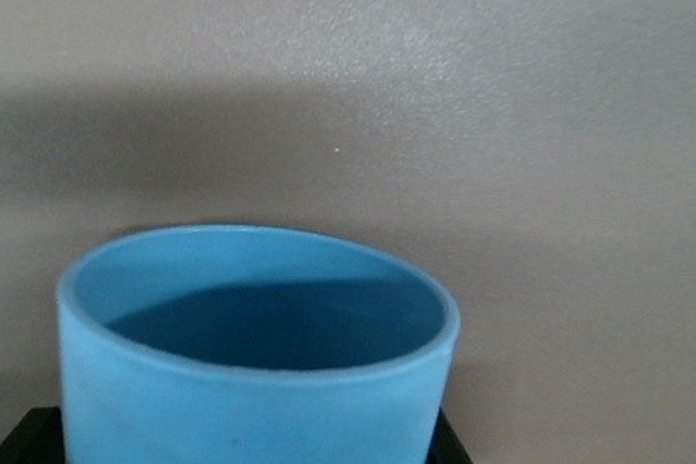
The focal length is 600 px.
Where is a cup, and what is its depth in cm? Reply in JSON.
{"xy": [261, 447], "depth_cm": 9.6}
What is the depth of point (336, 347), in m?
0.158
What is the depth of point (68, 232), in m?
0.158
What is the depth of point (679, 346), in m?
0.165
